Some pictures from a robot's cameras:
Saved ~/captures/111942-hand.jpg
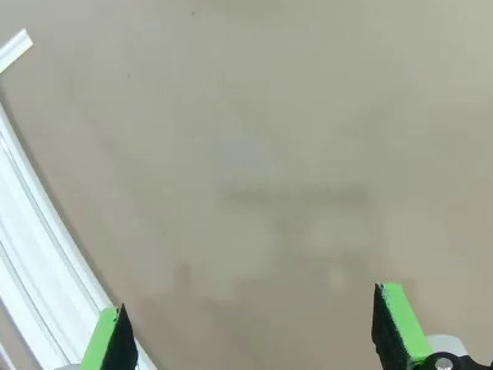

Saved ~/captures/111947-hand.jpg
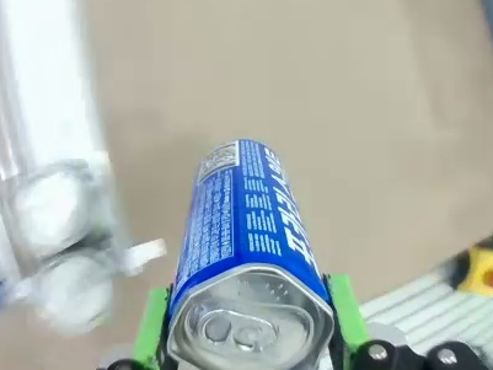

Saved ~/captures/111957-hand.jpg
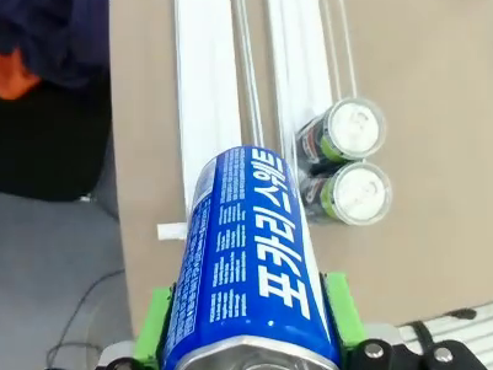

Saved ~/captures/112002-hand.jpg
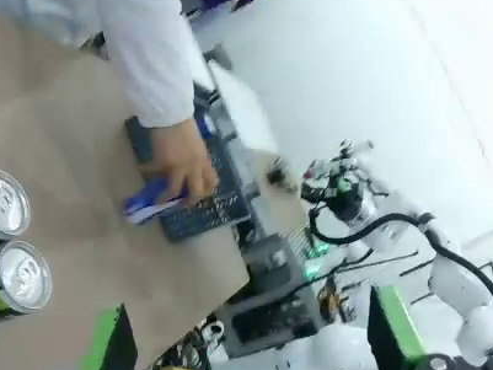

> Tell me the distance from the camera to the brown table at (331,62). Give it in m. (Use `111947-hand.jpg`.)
0.474 metres
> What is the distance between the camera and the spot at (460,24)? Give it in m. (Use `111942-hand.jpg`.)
0.244 metres
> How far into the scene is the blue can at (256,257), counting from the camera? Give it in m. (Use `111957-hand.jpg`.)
0.131 metres
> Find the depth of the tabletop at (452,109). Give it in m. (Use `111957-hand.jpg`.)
0.559 metres
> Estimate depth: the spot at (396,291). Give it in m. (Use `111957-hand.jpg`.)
0.527 metres
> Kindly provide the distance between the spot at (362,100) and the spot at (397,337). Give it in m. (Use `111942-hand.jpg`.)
0.166 metres
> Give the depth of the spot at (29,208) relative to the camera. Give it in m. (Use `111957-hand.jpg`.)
1.353 metres
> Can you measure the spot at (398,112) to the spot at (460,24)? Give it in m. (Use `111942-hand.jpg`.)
0.074 metres
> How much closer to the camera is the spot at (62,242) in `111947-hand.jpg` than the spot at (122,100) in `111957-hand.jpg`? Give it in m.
0.226 metres
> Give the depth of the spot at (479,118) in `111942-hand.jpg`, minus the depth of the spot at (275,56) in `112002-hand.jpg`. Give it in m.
-4.541 metres
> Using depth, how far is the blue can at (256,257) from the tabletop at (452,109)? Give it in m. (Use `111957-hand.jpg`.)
0.525 metres
